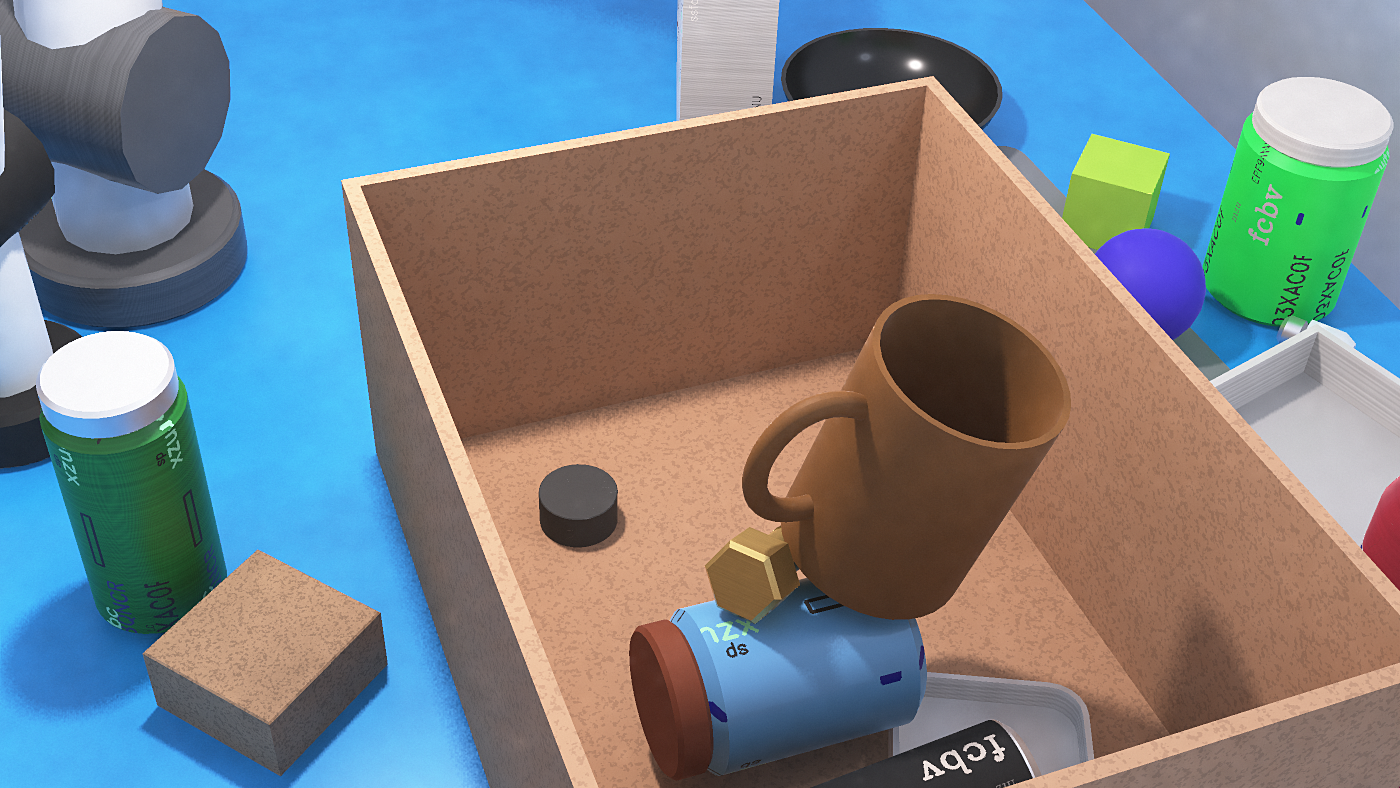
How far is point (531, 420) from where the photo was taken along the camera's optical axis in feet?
2.920

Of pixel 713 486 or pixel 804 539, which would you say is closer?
pixel 804 539

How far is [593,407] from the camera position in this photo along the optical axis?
0.900m

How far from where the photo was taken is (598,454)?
87.5 cm

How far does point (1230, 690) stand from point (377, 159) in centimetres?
63.4

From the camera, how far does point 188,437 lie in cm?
72.7

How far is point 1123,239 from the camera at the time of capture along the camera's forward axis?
93.3 centimetres

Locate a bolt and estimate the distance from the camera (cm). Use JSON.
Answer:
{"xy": [753, 574], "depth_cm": 66.8}

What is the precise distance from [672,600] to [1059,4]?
0.669m

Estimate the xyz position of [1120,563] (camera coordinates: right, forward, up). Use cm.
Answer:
(19.0, 76.1, -7.7)

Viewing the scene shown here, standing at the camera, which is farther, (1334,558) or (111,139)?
(111,139)

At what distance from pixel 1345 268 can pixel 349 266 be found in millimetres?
577

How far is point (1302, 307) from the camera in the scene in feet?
3.165

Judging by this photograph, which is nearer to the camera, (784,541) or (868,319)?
(784,541)

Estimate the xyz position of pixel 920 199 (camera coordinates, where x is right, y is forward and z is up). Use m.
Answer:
(0.115, 0.876, 0.101)

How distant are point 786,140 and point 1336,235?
1.078ft

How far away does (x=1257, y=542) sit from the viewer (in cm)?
65.7

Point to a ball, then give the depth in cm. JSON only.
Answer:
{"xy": [1158, 275], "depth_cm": 91.5}

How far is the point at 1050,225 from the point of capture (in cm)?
75.6
